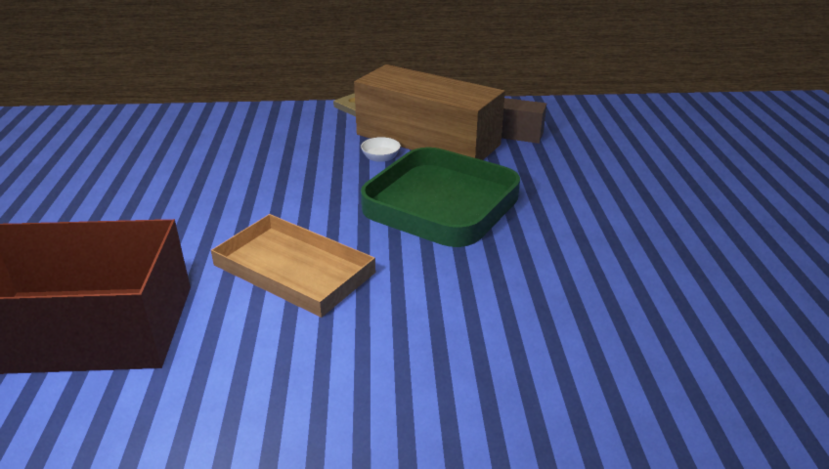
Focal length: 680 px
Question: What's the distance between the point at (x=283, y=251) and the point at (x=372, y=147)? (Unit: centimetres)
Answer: 32.9

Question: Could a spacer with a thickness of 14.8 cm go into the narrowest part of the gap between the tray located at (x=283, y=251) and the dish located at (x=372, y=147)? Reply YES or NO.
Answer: YES

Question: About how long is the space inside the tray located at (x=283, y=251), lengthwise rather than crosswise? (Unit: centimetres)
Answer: 18.4

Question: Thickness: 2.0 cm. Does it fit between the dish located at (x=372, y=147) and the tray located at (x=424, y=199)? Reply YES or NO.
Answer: YES

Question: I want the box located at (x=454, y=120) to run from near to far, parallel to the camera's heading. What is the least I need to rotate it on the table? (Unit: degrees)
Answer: 59

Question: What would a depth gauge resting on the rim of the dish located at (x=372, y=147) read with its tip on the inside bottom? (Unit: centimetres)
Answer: 1.5

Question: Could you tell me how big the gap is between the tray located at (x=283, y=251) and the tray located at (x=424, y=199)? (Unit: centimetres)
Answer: 9.8

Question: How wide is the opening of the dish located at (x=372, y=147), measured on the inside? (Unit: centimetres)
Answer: 6.4

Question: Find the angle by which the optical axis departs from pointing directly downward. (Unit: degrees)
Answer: 56

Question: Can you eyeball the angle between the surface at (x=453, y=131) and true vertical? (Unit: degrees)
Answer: 0

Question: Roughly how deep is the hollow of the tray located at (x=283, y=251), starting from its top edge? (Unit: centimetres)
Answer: 2.3

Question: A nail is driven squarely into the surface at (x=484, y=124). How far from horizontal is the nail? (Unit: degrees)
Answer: 0

